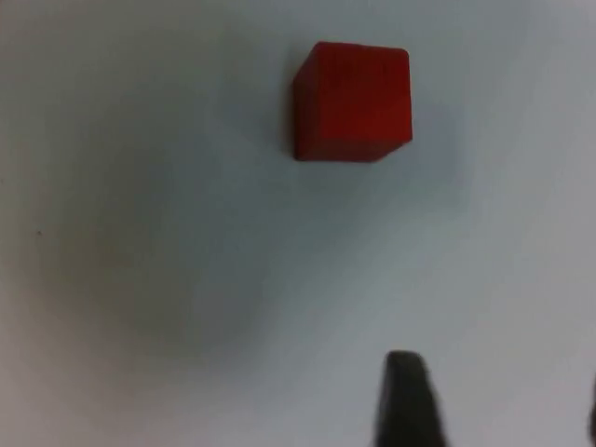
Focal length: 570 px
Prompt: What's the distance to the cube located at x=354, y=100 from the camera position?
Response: 11.2 in

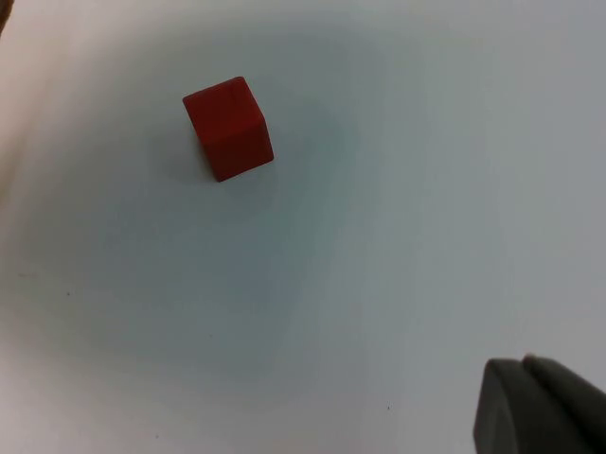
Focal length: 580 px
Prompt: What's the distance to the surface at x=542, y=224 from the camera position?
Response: 16.3 in

